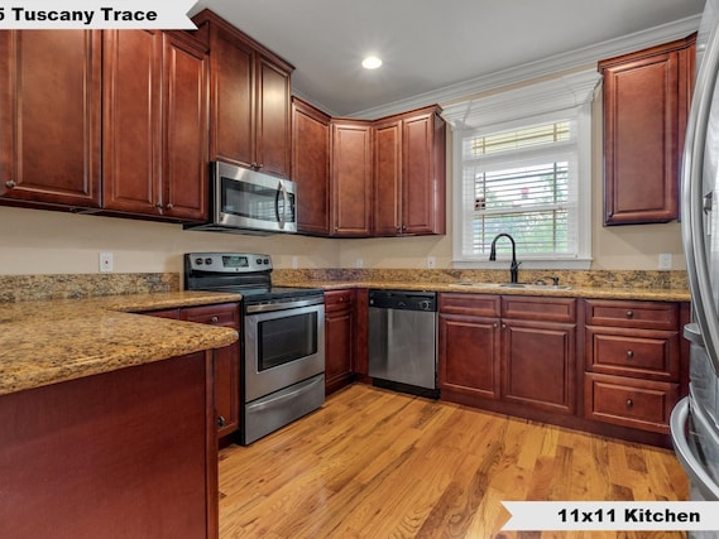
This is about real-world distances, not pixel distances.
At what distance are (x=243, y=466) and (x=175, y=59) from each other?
7.64ft

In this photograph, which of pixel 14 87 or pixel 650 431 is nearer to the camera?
pixel 14 87

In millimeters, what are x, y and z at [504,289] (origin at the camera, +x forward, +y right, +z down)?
(2583, 998, 140)

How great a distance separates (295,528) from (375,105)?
139 inches

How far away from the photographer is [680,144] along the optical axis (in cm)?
230

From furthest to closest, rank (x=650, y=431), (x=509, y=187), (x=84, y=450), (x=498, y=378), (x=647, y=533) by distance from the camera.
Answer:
(x=509, y=187) > (x=498, y=378) > (x=650, y=431) > (x=647, y=533) > (x=84, y=450)

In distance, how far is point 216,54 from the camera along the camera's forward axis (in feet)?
7.72

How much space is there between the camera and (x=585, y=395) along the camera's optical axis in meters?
2.34

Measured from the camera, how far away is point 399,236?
353 cm

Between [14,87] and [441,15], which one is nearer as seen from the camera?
[14,87]

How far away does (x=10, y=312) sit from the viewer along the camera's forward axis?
4.45 feet

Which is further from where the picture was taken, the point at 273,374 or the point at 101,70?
the point at 273,374

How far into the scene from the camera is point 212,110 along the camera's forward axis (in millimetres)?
2342

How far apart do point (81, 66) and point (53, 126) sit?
34 centimetres

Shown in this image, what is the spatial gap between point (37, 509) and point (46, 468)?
0.20 feet

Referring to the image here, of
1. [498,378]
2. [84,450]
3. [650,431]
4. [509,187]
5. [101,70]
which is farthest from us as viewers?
[509,187]

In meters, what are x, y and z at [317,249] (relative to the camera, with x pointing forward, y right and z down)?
(3.77, -0.43, -0.21)

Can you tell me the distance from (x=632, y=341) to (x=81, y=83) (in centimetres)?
325

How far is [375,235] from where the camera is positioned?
349cm

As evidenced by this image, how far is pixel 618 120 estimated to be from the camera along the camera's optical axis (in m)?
2.53

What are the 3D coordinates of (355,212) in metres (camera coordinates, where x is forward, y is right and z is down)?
(3.48, -0.04, -0.53)

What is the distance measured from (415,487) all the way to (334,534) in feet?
1.55

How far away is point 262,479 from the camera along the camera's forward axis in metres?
1.83
